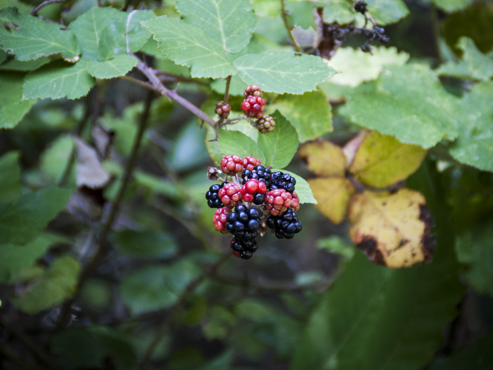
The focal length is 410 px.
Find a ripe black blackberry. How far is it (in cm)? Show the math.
Pixel: (243, 222)
Opposite edges: (239, 241), (245, 206)
Size in pixels = √((245 − 239)² + (241 − 206)²) = 36 px
Physical size ≈ 1.5 cm
Distance from the camera = focal length × physical size / size in pixels = 410 × 1.5 / 36 = 17.1 cm
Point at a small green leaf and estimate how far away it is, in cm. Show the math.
Pixel: (283, 71)
Opposite edges: (235, 67), (333, 74)
Size in pixels = √((333 − 235)² + (74 − 67)²) = 98 px
Physical size ≈ 4.7 cm
Distance from the camera = focal length × physical size / size in pixels = 410 × 4.7 / 98 = 19.7 cm
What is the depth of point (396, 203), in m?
0.249
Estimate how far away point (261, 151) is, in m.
0.199
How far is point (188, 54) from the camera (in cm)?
19.5
